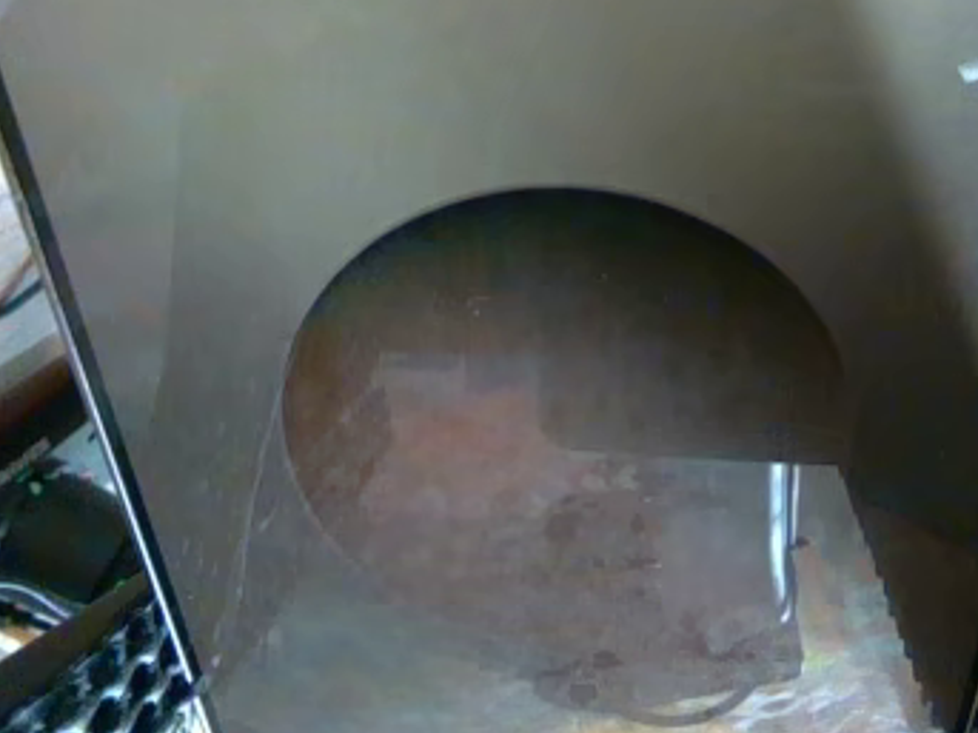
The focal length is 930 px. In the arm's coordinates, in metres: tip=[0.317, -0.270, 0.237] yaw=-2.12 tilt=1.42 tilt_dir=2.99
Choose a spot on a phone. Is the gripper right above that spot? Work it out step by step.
Phone: at (565, 112)
Spot straight below the gripper: (567, 625)
Error right in the image ~ 0.044 m
Error up in the image ~ 0.030 m
Image right, in the arm's axes = (cos(yaw), sin(yaw)) = (cos(-2.12), sin(-2.12)) = (-0.522, -0.853)
Image up, in the arm's axes = (-sin(yaw), cos(yaw)) = (0.853, -0.522)
Move = error right * image right + error up * image up = 0.044 * (-0.522, -0.853) + 0.030 * (0.853, -0.522) = (0.003, -0.053) m
Goal = tip + move = (0.317, -0.270) + (0.003, -0.053) = (0.320, -0.323) m
Length of the move = sqrt(0.003**2 + (-0.053)**2) = 0.053 m
Lined up (within 0.02 m)? 0.053 >= 0.02, so no
